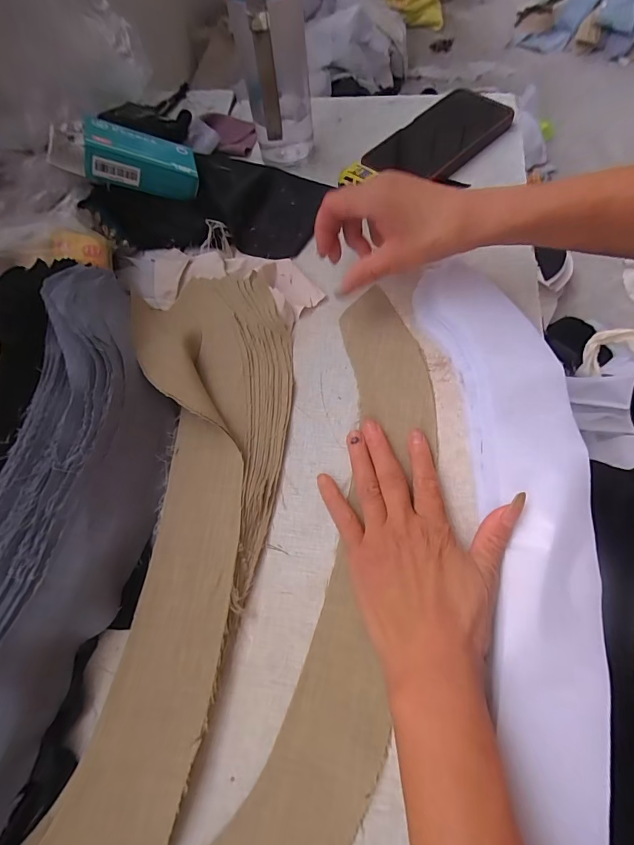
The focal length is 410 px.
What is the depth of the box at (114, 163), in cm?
39.7
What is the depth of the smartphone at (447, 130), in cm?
43.5
